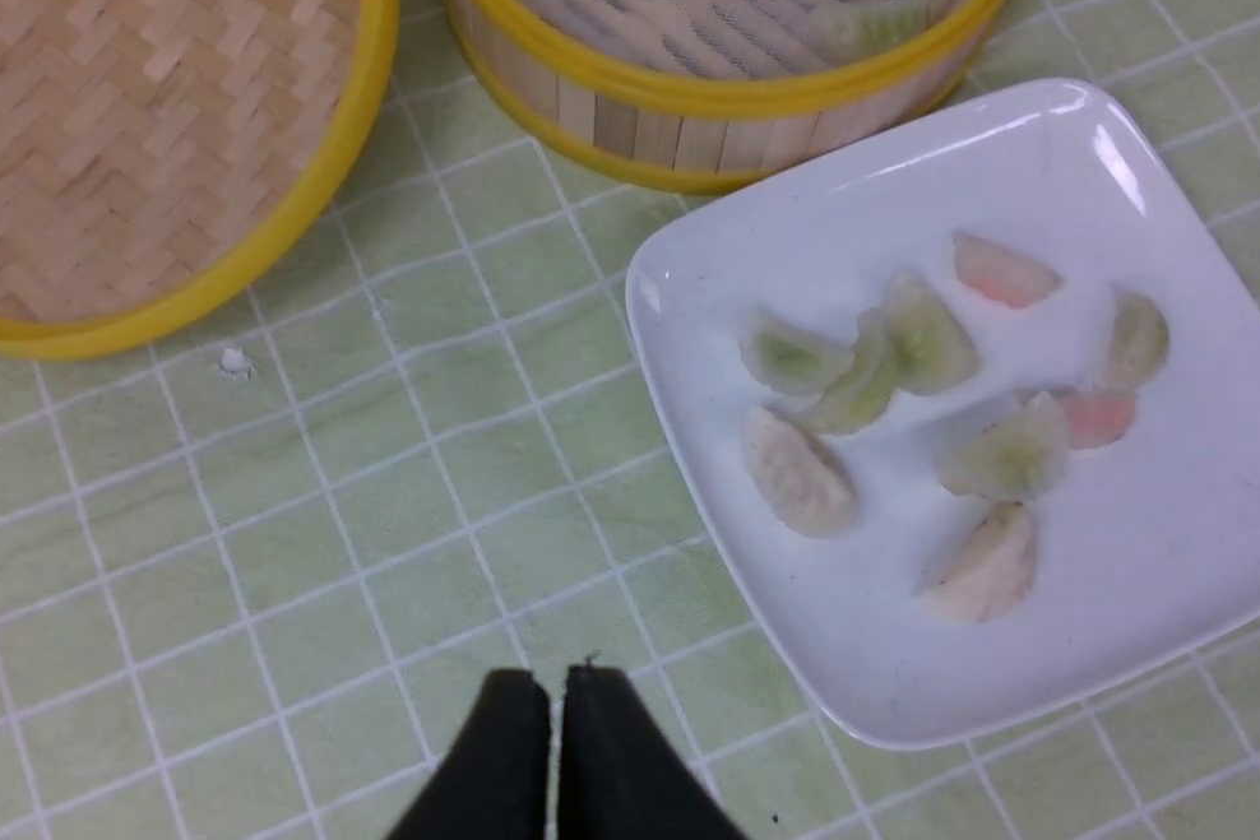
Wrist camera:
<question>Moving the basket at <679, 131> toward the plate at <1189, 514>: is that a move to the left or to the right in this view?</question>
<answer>right</answer>
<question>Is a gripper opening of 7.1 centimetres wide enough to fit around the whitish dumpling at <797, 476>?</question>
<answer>yes</answer>
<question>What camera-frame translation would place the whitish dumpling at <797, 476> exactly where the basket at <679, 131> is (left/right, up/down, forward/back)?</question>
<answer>left 4 centimetres / up 14 centimetres / forward 2 centimetres</answer>
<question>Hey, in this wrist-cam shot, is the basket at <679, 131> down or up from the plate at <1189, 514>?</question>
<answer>up</answer>
